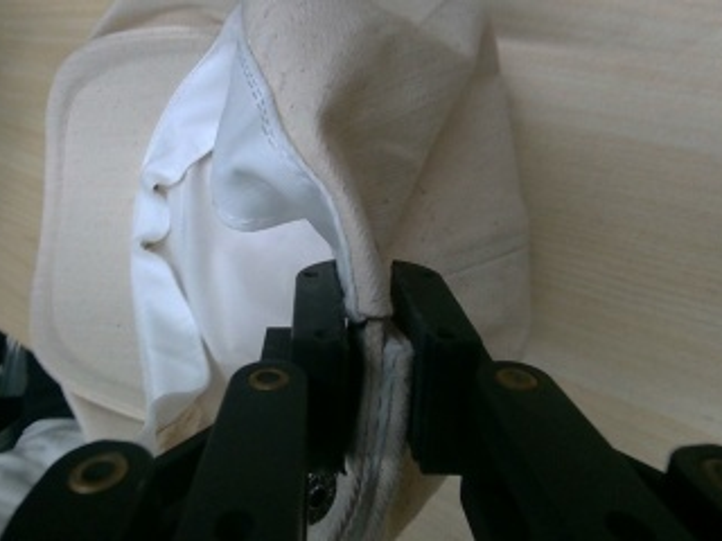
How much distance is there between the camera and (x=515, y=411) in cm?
6.6

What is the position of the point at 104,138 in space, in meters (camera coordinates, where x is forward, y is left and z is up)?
(0.257, 0.140, 0.072)

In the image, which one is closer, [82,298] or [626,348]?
[626,348]

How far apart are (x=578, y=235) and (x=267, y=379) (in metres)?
0.14

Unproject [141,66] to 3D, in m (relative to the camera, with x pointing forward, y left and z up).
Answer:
(0.245, 0.114, 0.106)

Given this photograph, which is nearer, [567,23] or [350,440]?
[350,440]

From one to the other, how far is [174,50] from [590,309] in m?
0.22

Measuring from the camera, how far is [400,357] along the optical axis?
0.08 metres

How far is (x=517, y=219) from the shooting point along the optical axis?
0.17 m

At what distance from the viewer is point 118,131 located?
0.831 feet

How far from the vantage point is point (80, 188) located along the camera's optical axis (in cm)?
26.7

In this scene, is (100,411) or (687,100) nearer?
(687,100)

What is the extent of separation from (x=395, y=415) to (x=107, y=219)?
0.24 meters

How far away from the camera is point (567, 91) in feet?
0.56

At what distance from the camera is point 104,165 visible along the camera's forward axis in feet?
0.85

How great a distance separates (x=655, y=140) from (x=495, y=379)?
0.419 feet

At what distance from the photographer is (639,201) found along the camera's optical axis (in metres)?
0.16
